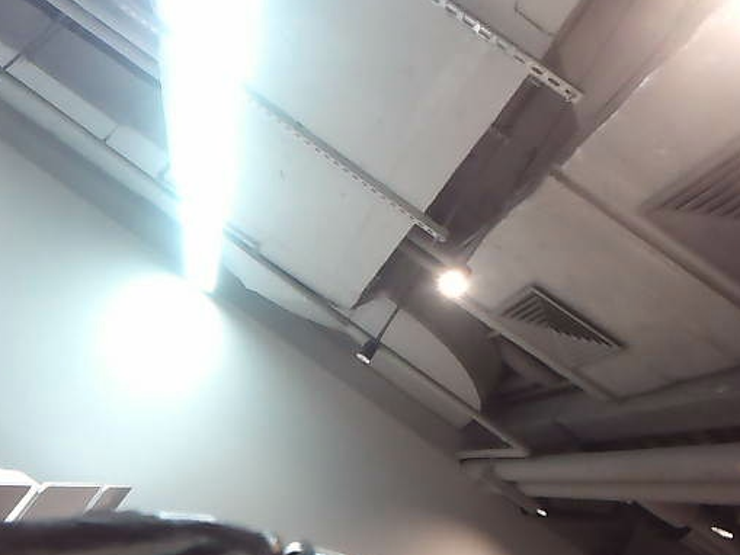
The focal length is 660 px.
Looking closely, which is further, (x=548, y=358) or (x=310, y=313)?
(x=310, y=313)

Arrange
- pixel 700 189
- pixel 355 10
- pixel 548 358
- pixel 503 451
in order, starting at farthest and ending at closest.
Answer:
pixel 503 451 > pixel 548 358 > pixel 700 189 > pixel 355 10

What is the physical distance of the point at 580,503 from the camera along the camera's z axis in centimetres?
483.1

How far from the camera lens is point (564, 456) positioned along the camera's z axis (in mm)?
4095

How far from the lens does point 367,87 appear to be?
237.0 cm

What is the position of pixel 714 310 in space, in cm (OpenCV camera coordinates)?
(150.8, 14.5, 294.9)

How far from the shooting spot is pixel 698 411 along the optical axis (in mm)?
3344

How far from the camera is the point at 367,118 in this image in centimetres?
251.4

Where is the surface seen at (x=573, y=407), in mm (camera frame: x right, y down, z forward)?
(1328, 852, 4335)

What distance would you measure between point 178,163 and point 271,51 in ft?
4.786

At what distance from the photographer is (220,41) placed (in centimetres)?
258.7

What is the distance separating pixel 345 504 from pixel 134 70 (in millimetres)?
3373

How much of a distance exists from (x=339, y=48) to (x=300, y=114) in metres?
0.493

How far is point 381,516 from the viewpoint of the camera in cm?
478.5

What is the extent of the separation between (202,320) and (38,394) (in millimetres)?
1186

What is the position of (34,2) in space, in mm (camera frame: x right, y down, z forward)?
(-2240, -1836, 4423)

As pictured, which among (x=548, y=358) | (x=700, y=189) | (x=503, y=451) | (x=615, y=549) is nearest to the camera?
(x=700, y=189)

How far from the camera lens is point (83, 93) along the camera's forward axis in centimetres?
434.7

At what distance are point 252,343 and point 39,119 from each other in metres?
2.187

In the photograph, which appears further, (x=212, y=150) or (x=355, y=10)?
(x=212, y=150)

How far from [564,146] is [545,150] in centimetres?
18.0

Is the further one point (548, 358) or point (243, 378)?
point (243, 378)

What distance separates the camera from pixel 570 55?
6.743 feet
